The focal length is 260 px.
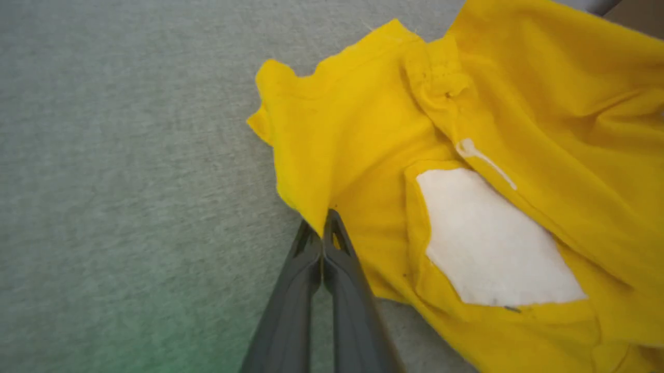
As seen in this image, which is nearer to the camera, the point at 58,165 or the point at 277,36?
the point at 58,165

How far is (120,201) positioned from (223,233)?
0.040m

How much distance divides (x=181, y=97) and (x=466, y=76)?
0.154 m

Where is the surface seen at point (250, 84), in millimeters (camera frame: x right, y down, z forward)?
(-41, -49, 129)

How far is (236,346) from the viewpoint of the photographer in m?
0.083

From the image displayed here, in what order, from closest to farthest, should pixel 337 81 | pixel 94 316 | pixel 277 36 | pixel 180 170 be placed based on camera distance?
pixel 94 316 → pixel 180 170 → pixel 337 81 → pixel 277 36

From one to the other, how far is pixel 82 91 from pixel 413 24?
21.0 centimetres

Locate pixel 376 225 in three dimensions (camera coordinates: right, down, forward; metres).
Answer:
(0.020, 0.019, 0.110)

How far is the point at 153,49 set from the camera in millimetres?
126

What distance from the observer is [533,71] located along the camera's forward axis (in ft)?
0.450

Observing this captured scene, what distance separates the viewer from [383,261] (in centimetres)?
10.3

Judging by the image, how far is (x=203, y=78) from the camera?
0.125 metres

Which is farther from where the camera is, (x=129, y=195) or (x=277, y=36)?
(x=277, y=36)

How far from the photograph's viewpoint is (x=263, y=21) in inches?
6.08

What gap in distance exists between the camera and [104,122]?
4.06 inches

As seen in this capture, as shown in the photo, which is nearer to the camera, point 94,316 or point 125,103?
point 94,316

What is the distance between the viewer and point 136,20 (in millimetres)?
134

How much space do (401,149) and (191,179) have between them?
0.096 m

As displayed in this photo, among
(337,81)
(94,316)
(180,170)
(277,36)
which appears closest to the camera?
(94,316)

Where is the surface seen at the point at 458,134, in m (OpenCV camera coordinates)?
(0.070, -0.025, 0.139)

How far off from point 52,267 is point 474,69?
0.214 metres

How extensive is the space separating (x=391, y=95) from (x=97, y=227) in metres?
0.141

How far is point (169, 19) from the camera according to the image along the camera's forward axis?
0.139m
